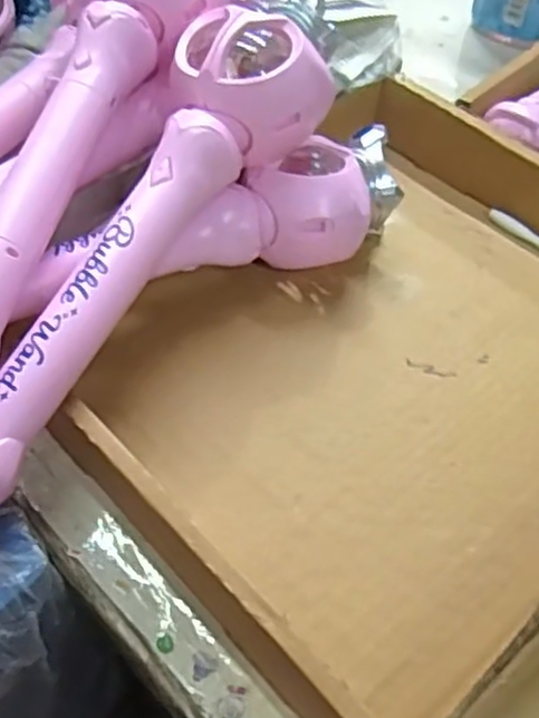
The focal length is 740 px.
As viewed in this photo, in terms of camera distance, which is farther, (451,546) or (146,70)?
(146,70)

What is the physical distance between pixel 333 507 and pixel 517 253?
0.812 ft

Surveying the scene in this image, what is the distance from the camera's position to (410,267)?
55.0 cm

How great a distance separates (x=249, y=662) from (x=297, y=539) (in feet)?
0.24

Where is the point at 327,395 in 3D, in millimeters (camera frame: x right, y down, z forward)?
(37, 24, 487)

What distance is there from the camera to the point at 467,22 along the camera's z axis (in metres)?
0.73

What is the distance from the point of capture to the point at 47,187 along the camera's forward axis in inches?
16.62

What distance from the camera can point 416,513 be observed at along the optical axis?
43.6cm

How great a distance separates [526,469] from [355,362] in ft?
0.41

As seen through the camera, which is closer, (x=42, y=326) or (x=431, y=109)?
(x=42, y=326)

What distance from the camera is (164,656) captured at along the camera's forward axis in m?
0.39

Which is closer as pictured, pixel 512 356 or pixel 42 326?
pixel 42 326

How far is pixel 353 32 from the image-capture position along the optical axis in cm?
60.6

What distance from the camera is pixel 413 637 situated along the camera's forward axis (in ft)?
1.28

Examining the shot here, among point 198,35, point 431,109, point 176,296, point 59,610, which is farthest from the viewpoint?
point 431,109

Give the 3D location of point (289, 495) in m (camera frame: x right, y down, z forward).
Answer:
(0.012, 0.082, 0.440)

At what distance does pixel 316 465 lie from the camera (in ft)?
1.49

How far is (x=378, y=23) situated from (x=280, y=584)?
17.17 inches

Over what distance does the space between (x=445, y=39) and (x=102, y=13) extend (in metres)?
0.38

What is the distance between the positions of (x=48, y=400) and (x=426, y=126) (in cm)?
36.9

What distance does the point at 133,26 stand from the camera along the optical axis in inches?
18.04

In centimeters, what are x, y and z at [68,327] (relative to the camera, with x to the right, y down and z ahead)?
(-11.0, -1.7, 39.7)

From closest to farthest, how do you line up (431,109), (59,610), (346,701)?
(346,701)
(59,610)
(431,109)
